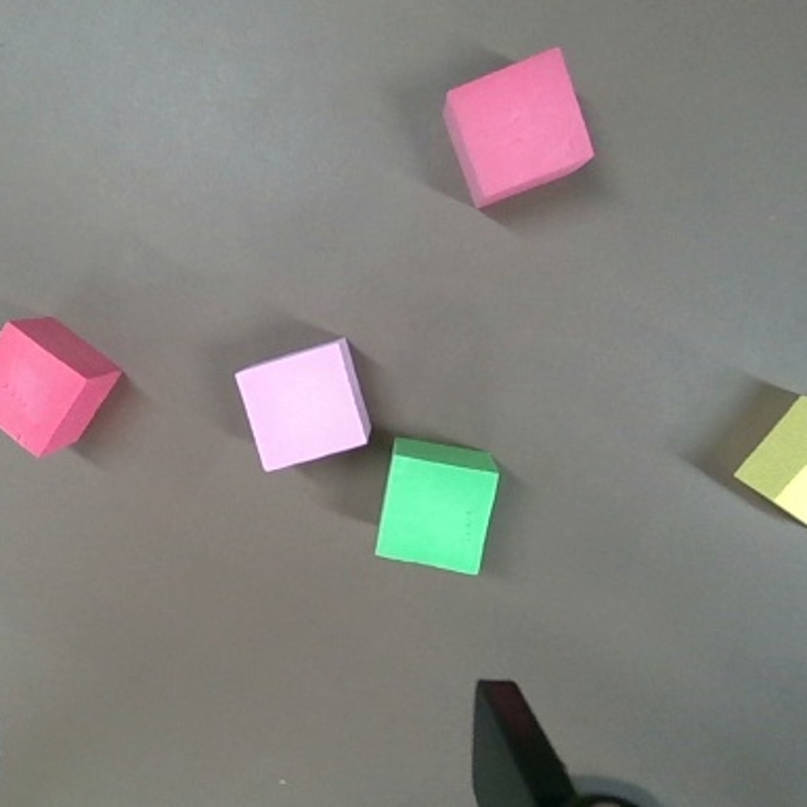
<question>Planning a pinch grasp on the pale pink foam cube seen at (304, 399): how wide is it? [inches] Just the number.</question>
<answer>2.6</answer>
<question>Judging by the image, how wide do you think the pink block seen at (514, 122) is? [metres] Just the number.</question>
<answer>0.065</answer>
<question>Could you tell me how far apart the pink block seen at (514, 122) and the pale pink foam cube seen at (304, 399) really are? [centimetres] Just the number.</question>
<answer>18.5</answer>
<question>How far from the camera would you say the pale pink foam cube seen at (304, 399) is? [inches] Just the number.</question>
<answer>18.2</answer>
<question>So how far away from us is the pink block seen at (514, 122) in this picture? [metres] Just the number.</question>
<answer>0.423</answer>
